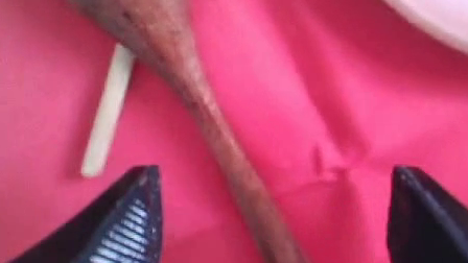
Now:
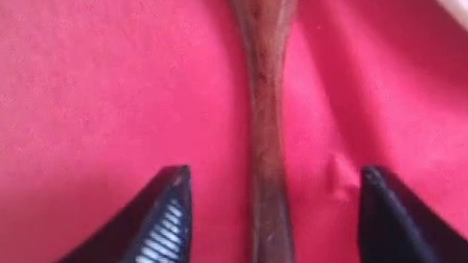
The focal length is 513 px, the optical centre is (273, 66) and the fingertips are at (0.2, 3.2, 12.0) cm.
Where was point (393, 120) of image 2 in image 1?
[361, 105]
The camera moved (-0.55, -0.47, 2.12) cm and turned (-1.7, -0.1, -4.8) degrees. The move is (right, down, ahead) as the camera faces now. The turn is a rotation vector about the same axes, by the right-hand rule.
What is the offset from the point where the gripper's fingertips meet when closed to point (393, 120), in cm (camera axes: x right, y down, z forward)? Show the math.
Same point in image 1: (361, 105)
Lens distortion: small
With the camera's turn undone = (361, 105) rotated by (1.7, 0.1, 4.8) degrees = (359, 97)
Shift in x = 359 − 393 = -34 px
Pixels from centre = 359 − 273 = 86 px
Depth = (focal length × move right − pixels from centre × move ahead) ÷ shift = (513 × (-0.55) − 86 × 2.12) ÷ (-34) = (-282.15 − 182.32) ÷ (-34) = -464.47 ÷ (-34) = 13.7 cm
Right of the camera = (x − centre x) × depth ÷ focal length = (393 − 273) × 13.7 ÷ 513 = 3.2 cm
Down from the camera = (y − centre y) × depth ÷ focal length = (120 − 66) × 13.7 ÷ 513 = 1.4 cm
Offset = (right, down, depth) − fingertips = (3.2, 1.4, 13.7) − (0.2, 3.2, 12.0) = (3.0, -1.8, 1.7) cm
Would the fingertips close on that exact spot? no
